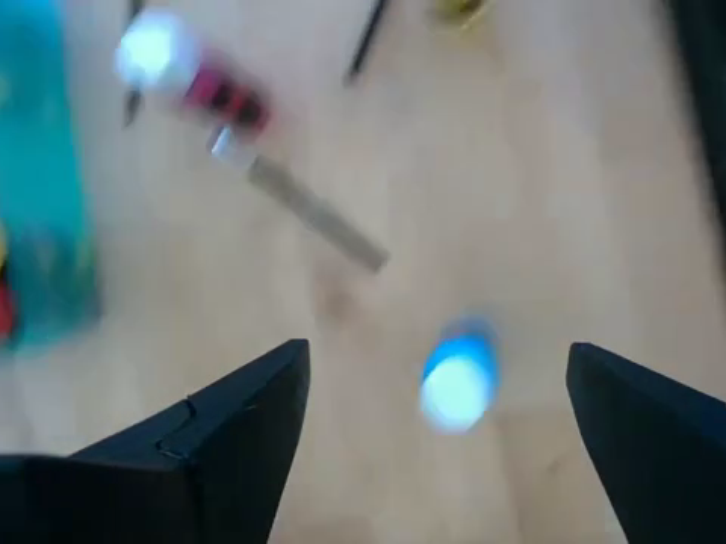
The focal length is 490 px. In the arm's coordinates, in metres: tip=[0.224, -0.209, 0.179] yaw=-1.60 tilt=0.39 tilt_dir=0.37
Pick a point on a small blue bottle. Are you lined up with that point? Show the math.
Small blue bottle: pixel (456, 375)
Going straight down, the gripper lands at: (459, 310)
Offset right in the picture ≈ 0.001 m
Offset up in the picture ≈ -0.021 m
Picture right, in the arm's axes = (cos(yaw), sin(yaw)) = (cos(-1.60), sin(-1.60)) = (-0.029, -1.000)
Picture up, in the arm's axes = (-sin(yaw), cos(yaw)) = (1.000, -0.029)
Move = offset right × picture right + offset up × picture up = 0.001 × (-0.029, -1.000) + (-0.021) × (1.000, -0.029) = (-0.021, 0.000) m
Target = tip + move = (0.224, -0.209) + (-0.021, 0.000) = (0.203, -0.209) m
Length of the move = √((-0.021)² + 0.000²) = 0.021 m
Lined up (within 0.02 m)? 0.021 ≥ 0.02, so no
